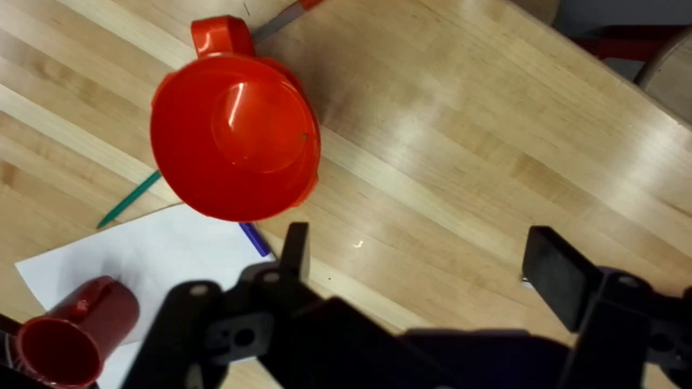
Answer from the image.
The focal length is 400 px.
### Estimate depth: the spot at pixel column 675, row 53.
About 59.4 cm from the camera.

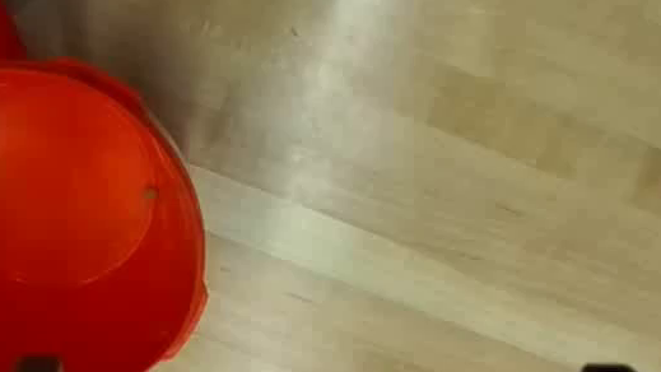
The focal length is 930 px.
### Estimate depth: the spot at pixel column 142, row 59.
About 39.1 cm from the camera.

